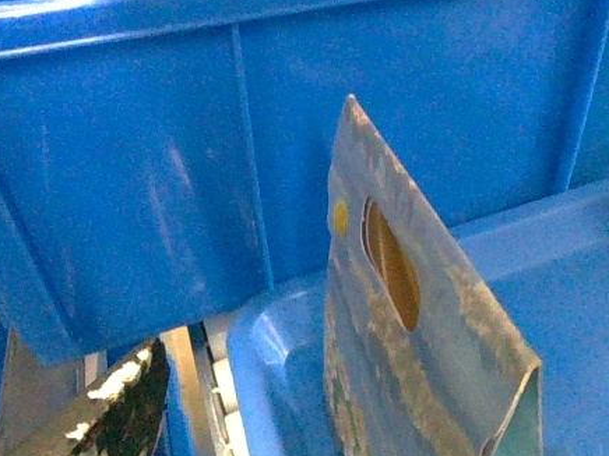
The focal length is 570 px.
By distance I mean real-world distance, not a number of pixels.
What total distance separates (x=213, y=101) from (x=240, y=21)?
37 mm

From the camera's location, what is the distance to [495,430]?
104 mm

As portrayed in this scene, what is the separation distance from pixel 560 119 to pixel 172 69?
8.95 inches

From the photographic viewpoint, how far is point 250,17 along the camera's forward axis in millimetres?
217

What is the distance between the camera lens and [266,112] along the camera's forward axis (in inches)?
9.82

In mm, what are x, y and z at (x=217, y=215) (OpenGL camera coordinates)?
(-41, 6, -273)

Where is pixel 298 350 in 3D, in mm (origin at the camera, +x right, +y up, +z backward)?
(-3, -65, -300)

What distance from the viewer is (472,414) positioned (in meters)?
0.11

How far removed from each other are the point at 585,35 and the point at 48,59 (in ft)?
0.87

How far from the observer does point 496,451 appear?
0.359ft

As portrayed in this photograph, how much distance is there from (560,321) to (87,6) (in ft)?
0.87

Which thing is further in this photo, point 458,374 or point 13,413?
point 13,413

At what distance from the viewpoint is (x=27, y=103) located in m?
0.22

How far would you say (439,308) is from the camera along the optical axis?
125 mm

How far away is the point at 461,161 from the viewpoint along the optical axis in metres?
0.31

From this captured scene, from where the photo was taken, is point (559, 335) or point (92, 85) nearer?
point (92, 85)

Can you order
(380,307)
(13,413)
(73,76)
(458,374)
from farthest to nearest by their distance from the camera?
(13,413) → (73,76) → (380,307) → (458,374)

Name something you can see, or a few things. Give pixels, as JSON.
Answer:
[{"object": "deep blue bin", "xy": [175, 159]}]
